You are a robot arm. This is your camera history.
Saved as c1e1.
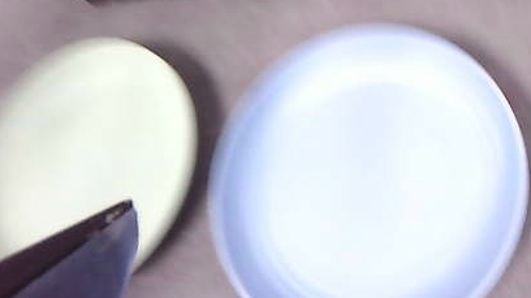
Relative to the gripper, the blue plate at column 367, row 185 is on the right.
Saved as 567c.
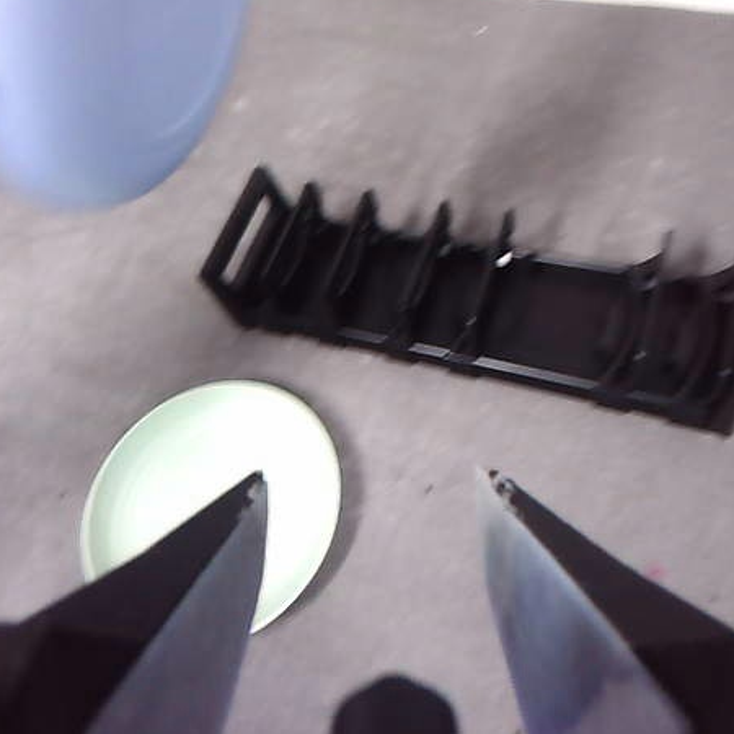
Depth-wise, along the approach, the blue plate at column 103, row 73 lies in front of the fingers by 134 mm.
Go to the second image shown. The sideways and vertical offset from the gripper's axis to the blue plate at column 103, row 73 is 88 mm to the left and 69 mm up.
